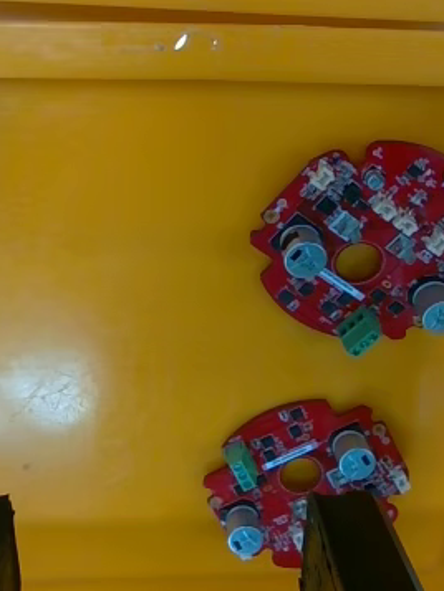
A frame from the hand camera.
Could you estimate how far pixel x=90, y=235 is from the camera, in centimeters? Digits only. 25.6
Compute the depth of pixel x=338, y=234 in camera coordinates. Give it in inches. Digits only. 10.2
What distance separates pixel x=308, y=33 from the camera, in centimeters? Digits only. 16.8
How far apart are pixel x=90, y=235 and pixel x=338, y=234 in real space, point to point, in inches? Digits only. 3.9
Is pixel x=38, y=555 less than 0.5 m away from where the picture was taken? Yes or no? yes
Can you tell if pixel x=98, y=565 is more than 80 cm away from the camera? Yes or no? no
